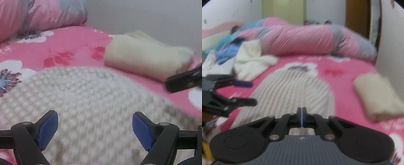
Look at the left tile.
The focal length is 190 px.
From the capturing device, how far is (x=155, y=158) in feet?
0.23

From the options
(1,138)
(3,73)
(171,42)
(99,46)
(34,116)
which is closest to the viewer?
(1,138)

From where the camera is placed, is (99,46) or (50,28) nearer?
(99,46)

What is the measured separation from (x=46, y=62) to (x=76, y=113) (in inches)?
14.49

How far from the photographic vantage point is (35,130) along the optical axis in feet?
0.34

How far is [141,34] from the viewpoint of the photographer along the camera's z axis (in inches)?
25.89

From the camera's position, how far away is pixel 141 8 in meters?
1.48

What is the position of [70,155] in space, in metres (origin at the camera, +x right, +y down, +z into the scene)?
(-0.028, 0.069, 0.168)

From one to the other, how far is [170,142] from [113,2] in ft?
5.68

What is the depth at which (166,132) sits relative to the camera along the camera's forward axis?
0.09 metres

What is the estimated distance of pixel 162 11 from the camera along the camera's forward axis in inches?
53.38

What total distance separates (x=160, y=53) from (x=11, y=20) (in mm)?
555

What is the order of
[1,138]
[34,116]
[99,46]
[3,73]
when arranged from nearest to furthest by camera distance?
[1,138] → [34,116] → [3,73] → [99,46]

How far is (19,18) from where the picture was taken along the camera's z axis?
2.228 feet

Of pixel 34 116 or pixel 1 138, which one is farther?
pixel 34 116

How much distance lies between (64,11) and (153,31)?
0.85 m

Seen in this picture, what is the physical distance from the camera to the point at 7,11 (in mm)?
602

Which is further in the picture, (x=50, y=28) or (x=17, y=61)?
(x=50, y=28)

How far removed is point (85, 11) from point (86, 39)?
0.34m

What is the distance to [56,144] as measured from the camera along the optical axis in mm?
177

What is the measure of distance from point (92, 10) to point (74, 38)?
1.20 metres

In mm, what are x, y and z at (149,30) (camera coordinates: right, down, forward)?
(409, -429, 1501)

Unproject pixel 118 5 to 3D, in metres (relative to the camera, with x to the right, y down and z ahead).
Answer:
(0.162, -0.697, 1.615)
